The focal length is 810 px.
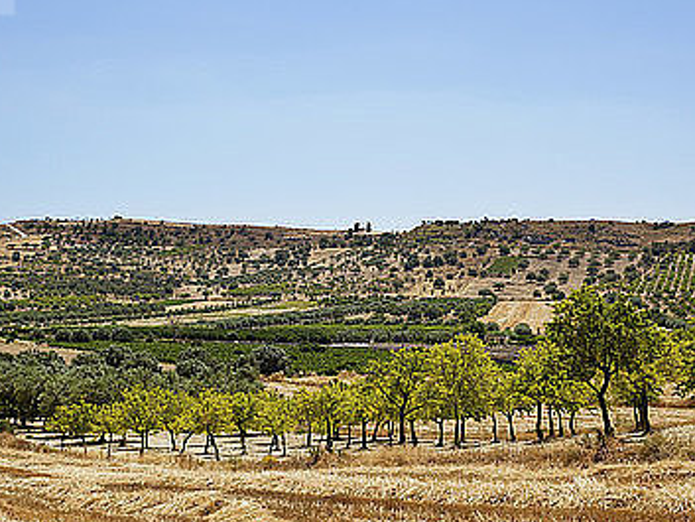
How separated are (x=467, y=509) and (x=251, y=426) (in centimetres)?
4330

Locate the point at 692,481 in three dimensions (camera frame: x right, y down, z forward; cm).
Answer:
(1056, 679, 2544)

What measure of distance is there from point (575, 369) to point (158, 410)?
35.0 metres

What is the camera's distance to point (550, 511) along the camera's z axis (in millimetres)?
23746

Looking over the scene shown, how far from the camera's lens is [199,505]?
27551 millimetres

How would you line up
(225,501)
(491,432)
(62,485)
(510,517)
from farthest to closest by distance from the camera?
(491,432), (62,485), (225,501), (510,517)

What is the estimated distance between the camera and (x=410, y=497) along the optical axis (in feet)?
88.0

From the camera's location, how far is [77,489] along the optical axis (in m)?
31.8

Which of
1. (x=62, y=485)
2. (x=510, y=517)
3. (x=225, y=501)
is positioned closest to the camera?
(x=510, y=517)

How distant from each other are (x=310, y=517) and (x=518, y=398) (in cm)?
4152

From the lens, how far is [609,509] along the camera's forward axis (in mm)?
23511

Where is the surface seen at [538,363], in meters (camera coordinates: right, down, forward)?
(14.62, 7.90, 63.12)

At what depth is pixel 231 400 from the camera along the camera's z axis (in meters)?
65.9

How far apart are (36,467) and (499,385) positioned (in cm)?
3608

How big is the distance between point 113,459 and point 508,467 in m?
25.3

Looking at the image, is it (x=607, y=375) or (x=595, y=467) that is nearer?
(x=595, y=467)

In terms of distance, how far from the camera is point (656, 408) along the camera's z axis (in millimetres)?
79771

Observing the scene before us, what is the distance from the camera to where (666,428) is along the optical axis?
50.3 m

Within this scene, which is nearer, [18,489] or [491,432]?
[18,489]

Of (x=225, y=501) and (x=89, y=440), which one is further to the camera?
(x=89, y=440)

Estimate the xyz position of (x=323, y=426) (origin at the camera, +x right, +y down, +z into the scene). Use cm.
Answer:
(-199, 1370, 6699)

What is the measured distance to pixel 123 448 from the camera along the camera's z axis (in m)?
69.1

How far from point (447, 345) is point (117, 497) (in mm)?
37795
